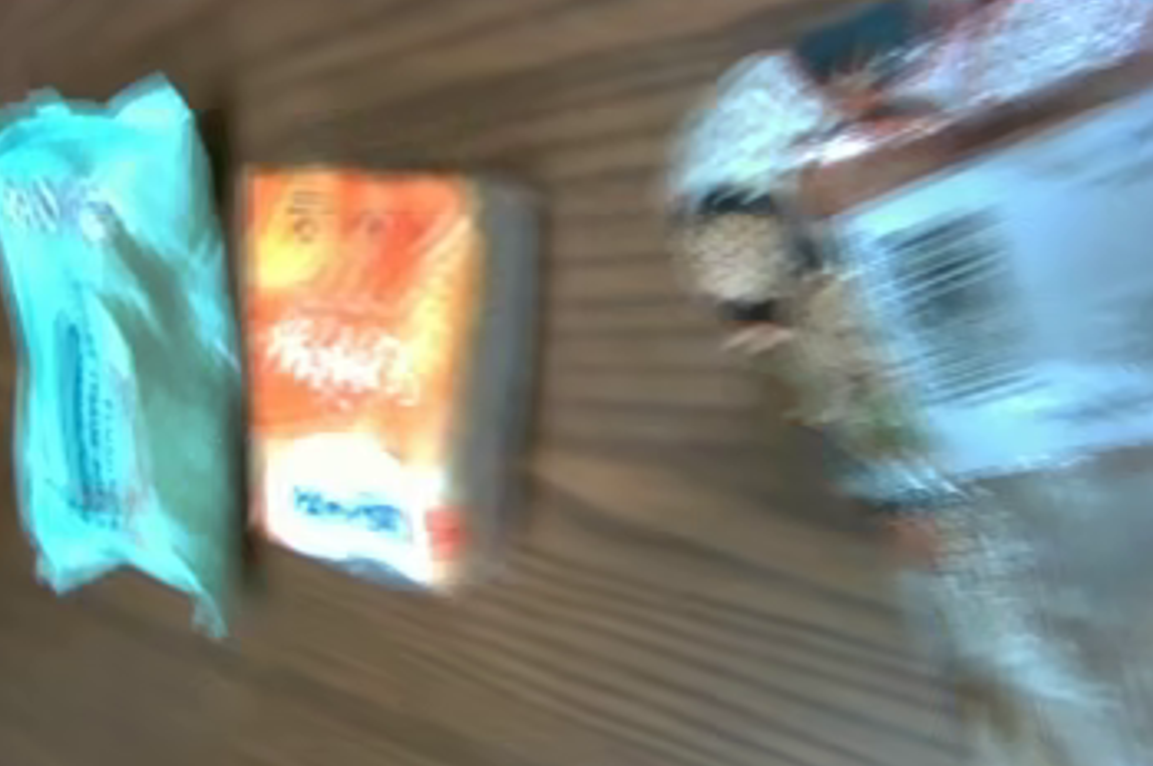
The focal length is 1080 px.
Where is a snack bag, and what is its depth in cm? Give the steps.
Pixel: (391, 255)
Edge pixels: (388, 176), (388, 579)
Apparent span = 579 − 176 = 403 px
Physical span ≈ 7.4 cm
Distance from the camera = focal length × physical span / apparent span = 1080 × 7.4 / 403 = 19.8 cm
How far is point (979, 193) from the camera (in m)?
0.131
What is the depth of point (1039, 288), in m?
0.129
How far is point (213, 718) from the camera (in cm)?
30.2
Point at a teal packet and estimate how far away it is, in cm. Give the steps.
Pixel: (90, 173)
Edge pixels: (84, 104), (149, 571)
Apparent span = √((149 − 84)² + (571 − 104)²) = 472 px
Physical span ≈ 10.7 cm
Distance from the camera = focal length × physical span / apparent span = 1080 × 10.7 / 472 = 24.5 cm
